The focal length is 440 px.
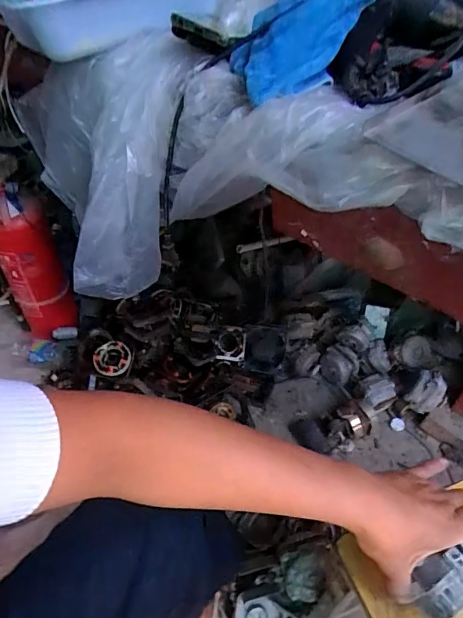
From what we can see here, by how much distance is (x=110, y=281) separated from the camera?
655 millimetres

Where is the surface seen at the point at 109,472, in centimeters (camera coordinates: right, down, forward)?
(-8.0, 10.6, 28.7)

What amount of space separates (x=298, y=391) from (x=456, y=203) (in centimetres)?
73.6

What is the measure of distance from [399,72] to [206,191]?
271 mm

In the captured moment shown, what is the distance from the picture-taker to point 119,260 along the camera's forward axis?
65.2 centimetres

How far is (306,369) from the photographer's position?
1.054 m

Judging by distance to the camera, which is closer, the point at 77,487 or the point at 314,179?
the point at 77,487

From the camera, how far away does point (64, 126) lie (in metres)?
0.694

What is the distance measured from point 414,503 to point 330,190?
0.308 meters

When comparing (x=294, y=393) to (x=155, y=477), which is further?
(x=294, y=393)

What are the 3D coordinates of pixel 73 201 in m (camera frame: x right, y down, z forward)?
(-0.259, -0.175, 0.743)

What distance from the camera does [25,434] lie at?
9.69 inches

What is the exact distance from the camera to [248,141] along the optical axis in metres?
0.512

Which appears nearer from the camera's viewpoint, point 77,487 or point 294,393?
point 77,487

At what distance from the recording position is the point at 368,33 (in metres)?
0.537

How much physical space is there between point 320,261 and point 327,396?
0.362 metres

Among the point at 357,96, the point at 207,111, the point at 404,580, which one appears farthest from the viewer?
the point at 207,111

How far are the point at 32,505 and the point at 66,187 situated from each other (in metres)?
0.597

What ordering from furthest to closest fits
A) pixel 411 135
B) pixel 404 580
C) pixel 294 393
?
pixel 294 393
pixel 411 135
pixel 404 580

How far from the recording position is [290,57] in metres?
0.504

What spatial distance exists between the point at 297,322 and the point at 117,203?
23.50 inches

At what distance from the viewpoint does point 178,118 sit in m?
0.592

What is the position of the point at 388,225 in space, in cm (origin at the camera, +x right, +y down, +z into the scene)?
(17.5, -9.2, 49.7)
